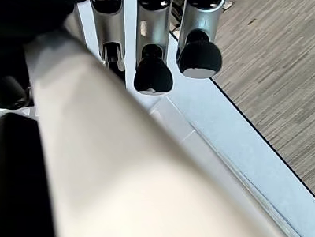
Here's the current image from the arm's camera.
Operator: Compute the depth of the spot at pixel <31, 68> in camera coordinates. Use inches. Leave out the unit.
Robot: 2.8
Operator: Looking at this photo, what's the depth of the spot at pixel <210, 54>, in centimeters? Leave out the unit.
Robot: 12.5
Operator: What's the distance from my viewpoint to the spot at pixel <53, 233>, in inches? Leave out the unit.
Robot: 3.4
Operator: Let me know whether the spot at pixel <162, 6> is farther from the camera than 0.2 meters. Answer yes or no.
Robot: no
